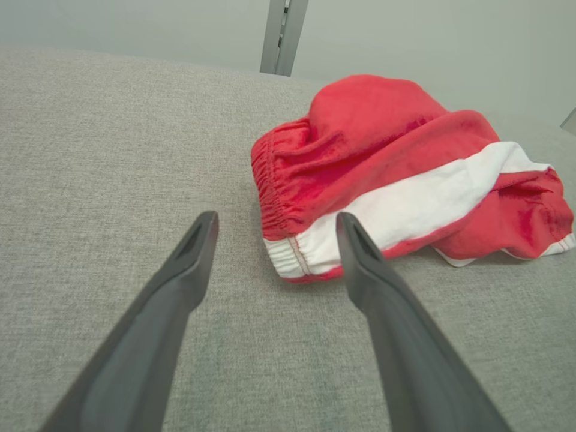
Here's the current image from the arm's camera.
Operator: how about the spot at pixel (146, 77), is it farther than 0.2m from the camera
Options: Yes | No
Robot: Yes
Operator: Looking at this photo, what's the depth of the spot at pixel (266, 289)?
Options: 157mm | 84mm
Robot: 157mm
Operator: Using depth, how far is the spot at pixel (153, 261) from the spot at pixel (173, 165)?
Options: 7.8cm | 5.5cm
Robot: 7.8cm
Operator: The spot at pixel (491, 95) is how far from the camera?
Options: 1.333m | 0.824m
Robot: 0.824m
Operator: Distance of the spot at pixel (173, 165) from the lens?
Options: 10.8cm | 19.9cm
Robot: 19.9cm
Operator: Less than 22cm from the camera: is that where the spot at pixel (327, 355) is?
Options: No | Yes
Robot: Yes
